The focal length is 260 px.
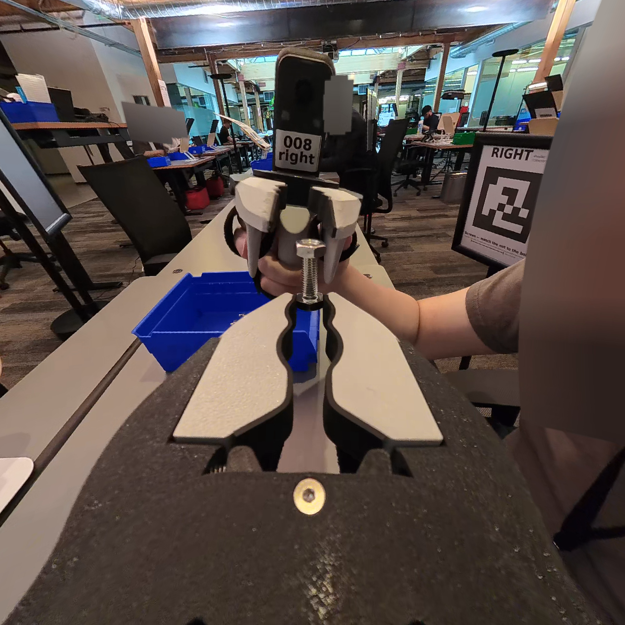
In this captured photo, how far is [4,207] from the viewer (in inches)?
53.67

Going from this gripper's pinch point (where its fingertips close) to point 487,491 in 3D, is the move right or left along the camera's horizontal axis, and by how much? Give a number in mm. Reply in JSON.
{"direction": "right", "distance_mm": 37}

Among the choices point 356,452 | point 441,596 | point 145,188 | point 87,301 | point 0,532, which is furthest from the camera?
point 145,188

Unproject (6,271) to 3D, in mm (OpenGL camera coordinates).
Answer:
(-2781, 371, -2382)

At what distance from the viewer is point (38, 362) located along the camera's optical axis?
1.564 metres

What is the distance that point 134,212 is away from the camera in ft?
4.039

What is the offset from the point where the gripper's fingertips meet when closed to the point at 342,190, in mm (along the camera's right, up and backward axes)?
(23, 81, -47)

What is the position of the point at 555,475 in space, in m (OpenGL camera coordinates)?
(0.268, -0.180, -0.289)

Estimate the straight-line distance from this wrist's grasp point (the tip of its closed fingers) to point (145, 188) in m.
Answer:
1.604

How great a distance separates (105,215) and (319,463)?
5.709m

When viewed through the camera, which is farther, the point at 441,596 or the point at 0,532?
the point at 0,532

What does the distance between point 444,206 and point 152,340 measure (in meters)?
4.201

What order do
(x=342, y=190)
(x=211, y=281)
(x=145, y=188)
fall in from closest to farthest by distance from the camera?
1. (x=342, y=190)
2. (x=211, y=281)
3. (x=145, y=188)

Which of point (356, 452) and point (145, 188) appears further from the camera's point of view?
point (145, 188)

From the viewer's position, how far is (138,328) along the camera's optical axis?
0.424 meters

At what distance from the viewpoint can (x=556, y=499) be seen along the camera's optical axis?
0.289m

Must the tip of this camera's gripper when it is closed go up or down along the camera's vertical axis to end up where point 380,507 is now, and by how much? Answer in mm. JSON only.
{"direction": "down", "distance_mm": 44}

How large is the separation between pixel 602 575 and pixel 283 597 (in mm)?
404

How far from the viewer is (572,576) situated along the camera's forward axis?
26.9 centimetres

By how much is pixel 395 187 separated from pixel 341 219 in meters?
5.327

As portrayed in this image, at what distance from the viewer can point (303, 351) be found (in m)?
0.428

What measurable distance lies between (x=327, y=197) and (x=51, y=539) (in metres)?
0.449

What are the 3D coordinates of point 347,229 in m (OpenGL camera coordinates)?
(0.018, 0.042, -0.133)

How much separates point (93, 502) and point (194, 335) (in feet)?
1.265

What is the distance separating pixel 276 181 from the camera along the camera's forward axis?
18.9cm

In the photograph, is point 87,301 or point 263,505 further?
point 87,301

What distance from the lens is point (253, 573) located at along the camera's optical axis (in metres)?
0.040
